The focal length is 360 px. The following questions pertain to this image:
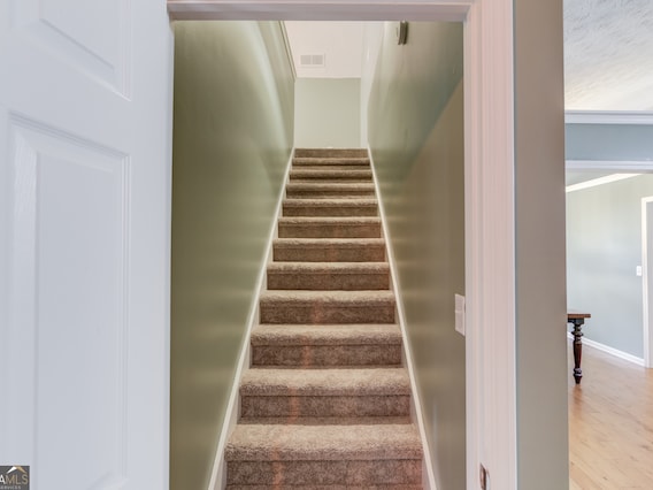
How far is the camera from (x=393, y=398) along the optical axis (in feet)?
5.93

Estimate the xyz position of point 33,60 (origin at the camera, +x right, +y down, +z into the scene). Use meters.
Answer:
(-0.37, -0.23, 0.45)

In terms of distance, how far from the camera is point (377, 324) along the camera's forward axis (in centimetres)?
226

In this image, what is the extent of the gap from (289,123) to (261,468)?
3343 mm

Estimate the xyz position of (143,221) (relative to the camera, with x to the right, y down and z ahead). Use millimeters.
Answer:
(-346, -45, 678)

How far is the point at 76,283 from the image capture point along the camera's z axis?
517mm

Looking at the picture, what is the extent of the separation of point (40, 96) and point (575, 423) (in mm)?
3994

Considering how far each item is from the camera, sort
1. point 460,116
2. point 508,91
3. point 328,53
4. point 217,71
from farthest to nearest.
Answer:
1. point 328,53
2. point 217,71
3. point 460,116
4. point 508,91

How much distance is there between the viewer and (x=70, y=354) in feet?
1.65

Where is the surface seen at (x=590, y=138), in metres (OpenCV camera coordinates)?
(2.42, -0.98, 3.33)

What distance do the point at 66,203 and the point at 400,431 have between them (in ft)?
5.30

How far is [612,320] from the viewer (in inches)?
212

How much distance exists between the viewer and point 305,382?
1.81 metres

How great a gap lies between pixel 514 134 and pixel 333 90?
5.50 meters

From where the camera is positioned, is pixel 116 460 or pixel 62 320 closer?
pixel 62 320

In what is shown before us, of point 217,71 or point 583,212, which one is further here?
point 583,212

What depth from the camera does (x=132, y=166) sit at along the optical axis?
659mm

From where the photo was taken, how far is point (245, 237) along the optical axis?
79.7 inches

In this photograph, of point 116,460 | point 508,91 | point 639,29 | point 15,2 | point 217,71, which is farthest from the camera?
point 639,29

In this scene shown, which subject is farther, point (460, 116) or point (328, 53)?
point (328, 53)

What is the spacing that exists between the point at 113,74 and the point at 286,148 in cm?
324

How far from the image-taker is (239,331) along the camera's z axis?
1863mm

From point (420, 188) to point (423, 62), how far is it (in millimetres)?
538
